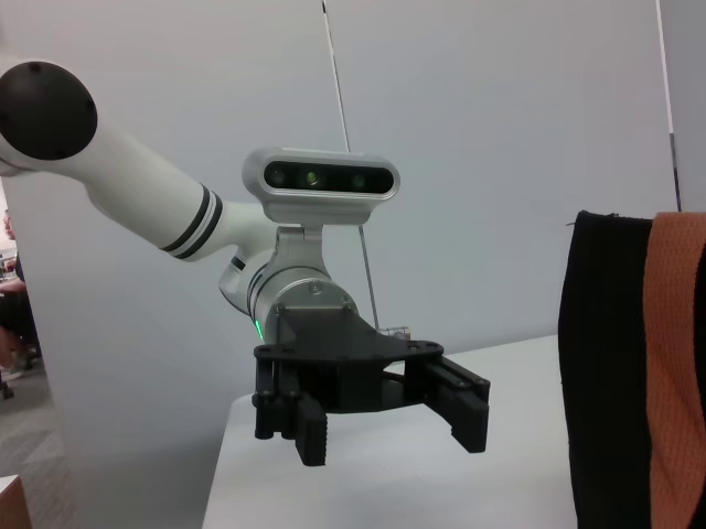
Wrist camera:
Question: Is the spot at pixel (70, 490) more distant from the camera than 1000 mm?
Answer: yep

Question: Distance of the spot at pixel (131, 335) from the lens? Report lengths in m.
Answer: about 0.791 m

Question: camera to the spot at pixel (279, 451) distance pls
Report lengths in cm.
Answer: about 61.1 cm

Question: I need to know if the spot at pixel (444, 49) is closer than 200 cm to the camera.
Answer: yep

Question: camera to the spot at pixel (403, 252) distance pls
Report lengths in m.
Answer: about 0.819 m

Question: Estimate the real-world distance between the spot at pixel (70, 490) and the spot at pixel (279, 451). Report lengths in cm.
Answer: about 194.3 cm

